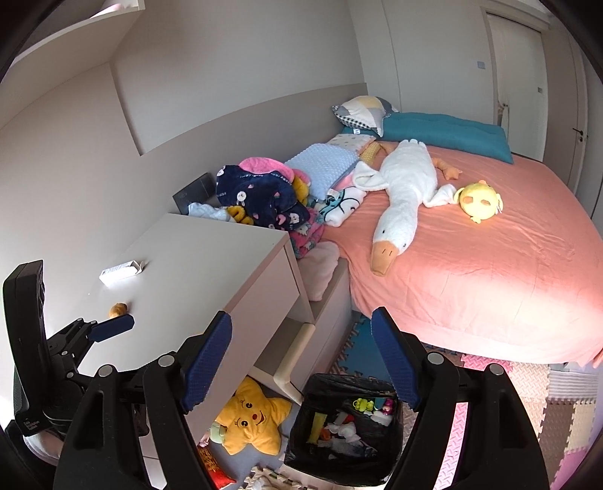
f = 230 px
Tell me the distance between the camera and the yellow star cushion at (253, 418). Report lengths in centimeters. Roughly is fine. about 71 cm
Depth of the spot at pixel (252, 379) from the viewer? Report lengths in centimeters. Roughly is fine. about 84 cm
Give the depth of the spot at pixel (234, 292) relative to the camera. Report lengths in centimeters. Roughly is fine. about 35 cm
How far is it from the spot at pixel (449, 161) over to the spot at pixel (234, 86)? Report lengths in centimeters. Roughly is fine. about 128 cm
Give the depth of the spot at pixel (246, 327) relative to the camera. Report lengths in centimeters. Roughly is fine. about 38 cm
Measure the straight-line distance from the spot at pixel (234, 292) to the yellow star cushion at (253, 418). Report lengths in centimeters. Roughly is fine. about 68 cm
What is the Euclidean distance between the spot at pixel (252, 379) and the spot at pixel (246, 327)? Report lengths in centimeters. Roughly is fine. about 62 cm
At what distance from the camera does the spot at pixel (265, 400) appear? Report lengths in centimeters. Roughly is fine. about 80 cm
